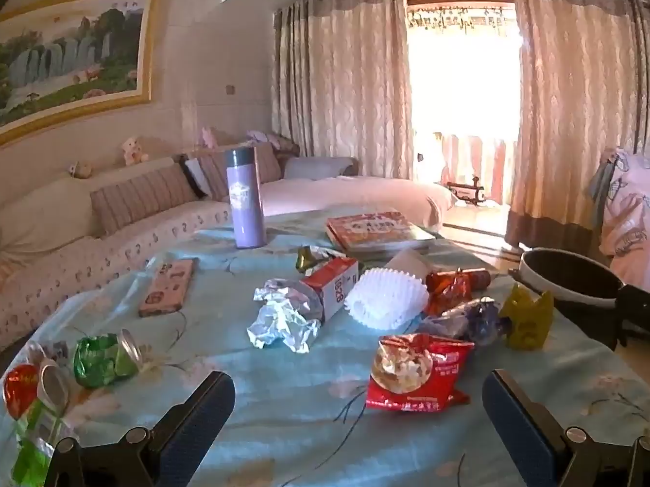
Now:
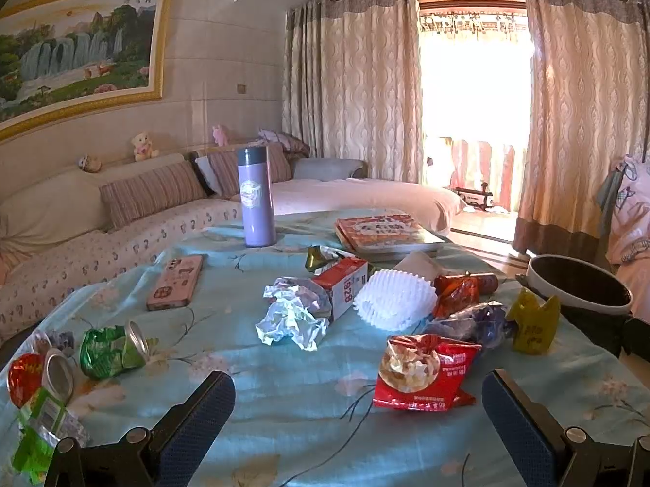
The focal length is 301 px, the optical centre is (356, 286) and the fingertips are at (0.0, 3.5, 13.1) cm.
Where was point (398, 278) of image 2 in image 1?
[389, 277]
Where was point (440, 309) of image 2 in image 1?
[432, 307]
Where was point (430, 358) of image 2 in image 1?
[422, 358]
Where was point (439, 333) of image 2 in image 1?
[431, 332]
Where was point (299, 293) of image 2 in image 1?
[288, 296]
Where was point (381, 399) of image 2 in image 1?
[374, 401]
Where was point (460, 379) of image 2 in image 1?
[453, 378]
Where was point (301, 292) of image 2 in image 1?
[291, 294]
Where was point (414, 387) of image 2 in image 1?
[407, 387]
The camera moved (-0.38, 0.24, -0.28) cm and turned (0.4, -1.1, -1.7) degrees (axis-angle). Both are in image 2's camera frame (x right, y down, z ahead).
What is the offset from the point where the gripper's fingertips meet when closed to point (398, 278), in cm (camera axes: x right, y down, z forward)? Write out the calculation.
In image 1: (389, 277)
Lens distortion: small
Without the rotation = (389, 277) rotated by (-0.4, 1.1, 1.7) degrees = (395, 280)
Disparity in x = 395 − 398 = -3 px, too small to triangulate
Estimated depth ≈ 32.7 cm
Right of the camera = (x − centre x) × depth ÷ focal length = (398 − 356) × 32.7 ÷ 301 = 4.6 cm
Down from the camera = (y − centre y) × depth ÷ focal length = (278 − 286) × 32.7 ÷ 301 = -0.9 cm
Offset = (right, down, depth) − fingertips = (4.6, -0.9, 32.7) − (0.0, 3.5, 13.1) = (4.6, -4.4, 19.6) cm
Would closing now pinch that exact spot? no
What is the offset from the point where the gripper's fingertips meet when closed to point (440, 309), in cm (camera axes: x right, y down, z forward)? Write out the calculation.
In image 1: (432, 307)
Lens distortion: small
Without the rotation = (432, 307) rotated by (-0.4, 1.1, 1.7) degrees = (438, 312)
Disparity in y = 312 − 309 = 3 px, too small to triangulate
Estimated depth ≈ 32.5 cm
Right of the camera ≈ 9.4 cm
Down from the camera ≈ 2.6 cm
Offset = (right, down, depth) − fingertips = (9.4, 2.6, 32.5) − (0.0, 3.5, 13.1) = (9.4, -0.9, 19.4) cm
Would closing now pinch that exact spot? no
